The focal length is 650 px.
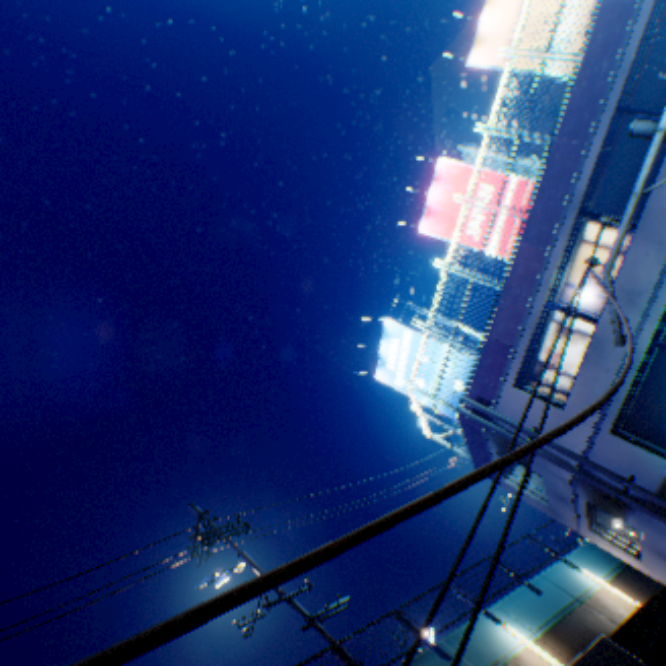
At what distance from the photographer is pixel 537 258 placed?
2006 centimetres

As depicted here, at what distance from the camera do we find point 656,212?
58.7ft

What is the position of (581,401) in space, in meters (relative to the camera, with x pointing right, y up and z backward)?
(6.91, -2.00, -19.40)

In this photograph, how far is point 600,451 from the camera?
19.2 m

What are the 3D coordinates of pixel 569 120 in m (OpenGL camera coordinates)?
(6.41, 5.85, -19.21)

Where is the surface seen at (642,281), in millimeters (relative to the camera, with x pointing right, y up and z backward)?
(7953, 1295, -18188)

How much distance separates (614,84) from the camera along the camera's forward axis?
723 inches

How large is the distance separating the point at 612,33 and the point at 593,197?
167 inches

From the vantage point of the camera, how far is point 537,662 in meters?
17.6

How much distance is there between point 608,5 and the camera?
1841 centimetres

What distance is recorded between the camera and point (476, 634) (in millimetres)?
17976

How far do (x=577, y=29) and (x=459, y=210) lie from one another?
6.27m

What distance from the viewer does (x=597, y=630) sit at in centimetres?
1967

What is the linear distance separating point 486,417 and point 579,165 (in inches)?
312

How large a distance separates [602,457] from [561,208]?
7140 mm

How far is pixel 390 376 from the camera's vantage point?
1018 inches

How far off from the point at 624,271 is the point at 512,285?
3.16 metres
